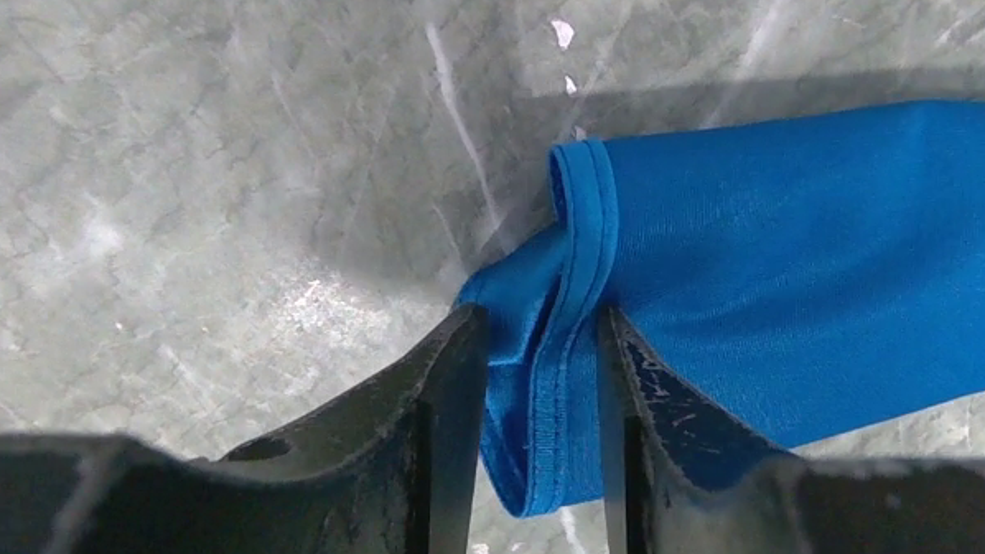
The side of the gripper that the blue napkin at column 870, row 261 is on is the right.
